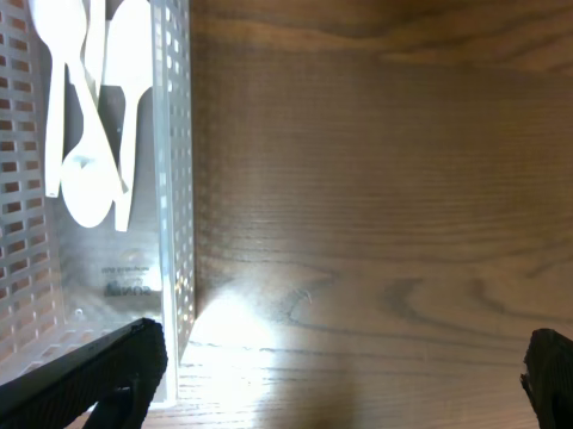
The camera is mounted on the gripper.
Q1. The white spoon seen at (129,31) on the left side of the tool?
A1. Yep.

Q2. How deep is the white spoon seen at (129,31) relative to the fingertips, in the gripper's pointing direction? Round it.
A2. 23 cm.

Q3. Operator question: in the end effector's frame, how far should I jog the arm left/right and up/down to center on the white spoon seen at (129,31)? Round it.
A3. 15 cm to the left and 8 cm up.

